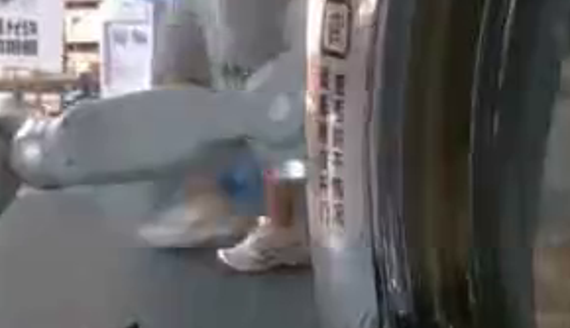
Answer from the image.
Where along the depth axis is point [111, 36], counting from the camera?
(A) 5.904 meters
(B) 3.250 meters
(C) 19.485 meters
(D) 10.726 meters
B

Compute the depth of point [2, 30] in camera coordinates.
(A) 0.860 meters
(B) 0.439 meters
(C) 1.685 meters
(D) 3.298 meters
D

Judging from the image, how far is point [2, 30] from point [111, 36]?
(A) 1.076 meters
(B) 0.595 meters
B

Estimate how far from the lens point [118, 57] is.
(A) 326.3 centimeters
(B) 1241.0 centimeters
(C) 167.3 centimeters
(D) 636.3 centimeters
A

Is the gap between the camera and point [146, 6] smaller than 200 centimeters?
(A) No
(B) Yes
A

